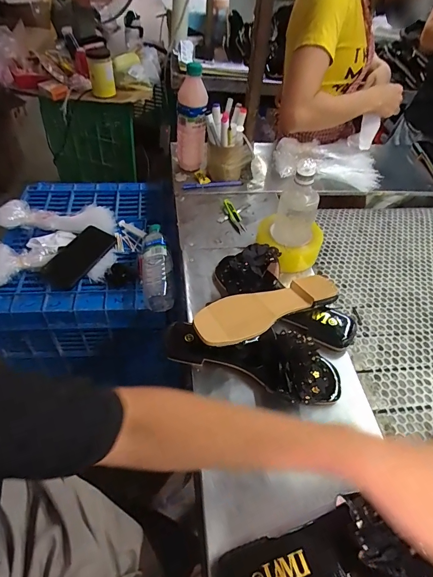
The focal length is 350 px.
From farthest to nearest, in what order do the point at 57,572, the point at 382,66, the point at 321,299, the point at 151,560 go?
the point at 382,66
the point at 321,299
the point at 151,560
the point at 57,572

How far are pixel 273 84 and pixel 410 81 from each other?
557 millimetres

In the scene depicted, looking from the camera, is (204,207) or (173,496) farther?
(173,496)

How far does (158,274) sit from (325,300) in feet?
1.05

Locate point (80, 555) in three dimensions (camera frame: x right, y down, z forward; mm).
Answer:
(-154, 301, 395)

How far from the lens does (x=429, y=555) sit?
1.021ft

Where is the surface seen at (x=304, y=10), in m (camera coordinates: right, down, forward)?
(0.187, -0.589, 0.744)

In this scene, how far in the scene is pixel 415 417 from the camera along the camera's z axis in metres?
0.52

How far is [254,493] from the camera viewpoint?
41.1 cm

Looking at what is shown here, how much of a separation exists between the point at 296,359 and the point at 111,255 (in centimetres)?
51.1

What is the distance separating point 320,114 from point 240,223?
29.9cm

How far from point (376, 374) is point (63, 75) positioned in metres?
1.47

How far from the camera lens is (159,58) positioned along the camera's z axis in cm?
145.1

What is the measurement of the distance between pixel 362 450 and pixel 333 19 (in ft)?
2.67

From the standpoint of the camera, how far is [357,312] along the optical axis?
25.73 inches

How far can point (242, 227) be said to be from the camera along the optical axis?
75.4 cm

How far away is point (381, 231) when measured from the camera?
84.0 cm

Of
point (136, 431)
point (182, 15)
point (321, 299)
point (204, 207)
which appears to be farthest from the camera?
point (182, 15)

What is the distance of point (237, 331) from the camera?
494 millimetres

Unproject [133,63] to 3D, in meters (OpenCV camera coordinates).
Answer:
(-0.322, -0.873, 1.358)

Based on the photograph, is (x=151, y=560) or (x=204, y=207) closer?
(x=151, y=560)

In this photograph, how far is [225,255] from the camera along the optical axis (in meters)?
0.68

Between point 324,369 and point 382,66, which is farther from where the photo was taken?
point 382,66
